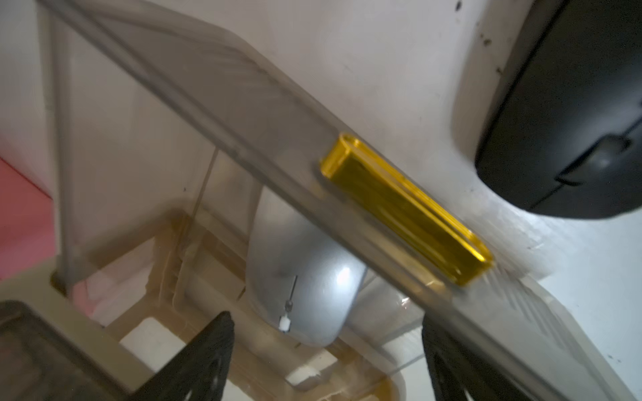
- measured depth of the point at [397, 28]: 0.086 m
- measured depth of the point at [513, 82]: 0.068 m
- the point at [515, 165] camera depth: 0.078 m
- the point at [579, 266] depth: 0.097 m
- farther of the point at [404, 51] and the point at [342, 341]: The point at [342, 341]
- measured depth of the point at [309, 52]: 0.100 m
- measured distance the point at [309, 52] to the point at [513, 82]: 0.076 m
